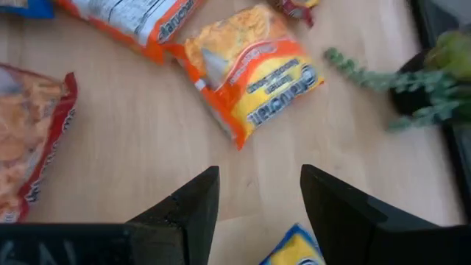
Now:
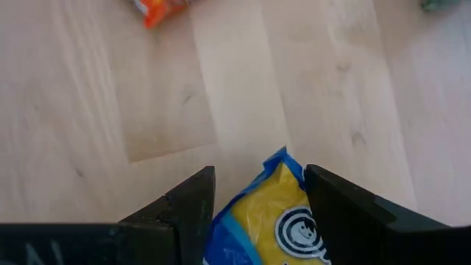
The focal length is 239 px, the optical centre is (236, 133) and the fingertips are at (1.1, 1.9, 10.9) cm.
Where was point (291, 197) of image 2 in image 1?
[304, 252]
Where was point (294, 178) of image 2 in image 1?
[306, 241]
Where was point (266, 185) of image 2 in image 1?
[287, 246]
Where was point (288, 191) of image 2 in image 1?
[302, 248]
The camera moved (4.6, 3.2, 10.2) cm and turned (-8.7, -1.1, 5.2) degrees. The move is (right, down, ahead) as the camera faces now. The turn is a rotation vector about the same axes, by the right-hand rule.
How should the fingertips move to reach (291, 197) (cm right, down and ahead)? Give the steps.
Match in image 1: (304, 252)
Lens distortion: small, but the parallax is too slight for a reliable depth
Depth by eye: about 9.5 cm
Right of the camera = (x - centre x) * depth / focal length = (291 - 236) * 9.5 / 239 = 2.2 cm
Down from the camera = (y - centre y) * depth / focal length = (197 - 133) * 9.5 / 239 = 2.5 cm
From the fingertips = (right, down, depth) - fingertips = (2.2, 2.5, 9.5) - (1.1, 1.9, 10.9) = (1.1, 0.6, -1.4) cm
Would closing now pinch that exact spot? yes
